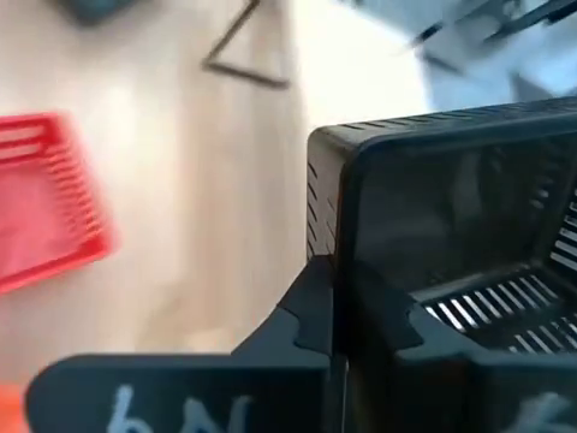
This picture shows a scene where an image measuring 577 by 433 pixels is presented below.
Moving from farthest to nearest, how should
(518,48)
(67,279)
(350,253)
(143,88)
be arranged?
1. (518,48)
2. (143,88)
3. (67,279)
4. (350,253)

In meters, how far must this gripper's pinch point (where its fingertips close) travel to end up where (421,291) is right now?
0.08

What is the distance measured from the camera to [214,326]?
0.39 meters

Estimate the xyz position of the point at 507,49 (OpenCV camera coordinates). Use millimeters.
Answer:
(1579, -1199, 2780)

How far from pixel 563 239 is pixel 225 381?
19.6cm

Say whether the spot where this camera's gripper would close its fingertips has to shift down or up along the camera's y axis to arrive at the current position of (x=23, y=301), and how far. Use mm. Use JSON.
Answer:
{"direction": "down", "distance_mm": 46}

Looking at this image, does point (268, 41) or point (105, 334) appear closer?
point (105, 334)

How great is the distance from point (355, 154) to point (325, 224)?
0.082 feet

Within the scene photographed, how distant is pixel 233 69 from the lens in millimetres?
493

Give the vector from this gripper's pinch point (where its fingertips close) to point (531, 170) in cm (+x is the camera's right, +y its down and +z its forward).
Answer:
(9.4, -3.9, 5.7)

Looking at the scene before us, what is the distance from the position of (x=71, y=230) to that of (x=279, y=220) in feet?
0.74

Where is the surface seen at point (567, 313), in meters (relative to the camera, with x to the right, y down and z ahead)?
(0.120, 0.042, 0.166)

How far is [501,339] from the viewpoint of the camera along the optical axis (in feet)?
0.51

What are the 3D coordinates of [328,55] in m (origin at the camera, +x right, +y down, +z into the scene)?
(0.059, -0.234, 0.568)

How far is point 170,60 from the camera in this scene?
43.7 cm

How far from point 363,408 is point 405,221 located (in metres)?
0.10

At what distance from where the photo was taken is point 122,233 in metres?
0.36

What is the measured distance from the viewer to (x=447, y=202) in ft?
0.52

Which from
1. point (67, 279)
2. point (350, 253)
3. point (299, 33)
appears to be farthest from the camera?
point (299, 33)

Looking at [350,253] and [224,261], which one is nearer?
[350,253]

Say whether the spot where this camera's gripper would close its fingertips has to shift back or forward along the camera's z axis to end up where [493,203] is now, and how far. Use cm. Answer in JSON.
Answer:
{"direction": "forward", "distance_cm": 5.8}

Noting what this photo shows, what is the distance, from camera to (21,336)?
29.1 cm

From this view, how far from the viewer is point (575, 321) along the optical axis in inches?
6.38

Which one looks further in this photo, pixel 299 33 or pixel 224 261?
pixel 299 33

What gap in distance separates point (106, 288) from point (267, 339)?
1.042 ft

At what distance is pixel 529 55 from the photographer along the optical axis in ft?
9.50

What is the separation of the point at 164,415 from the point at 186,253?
0.37 m
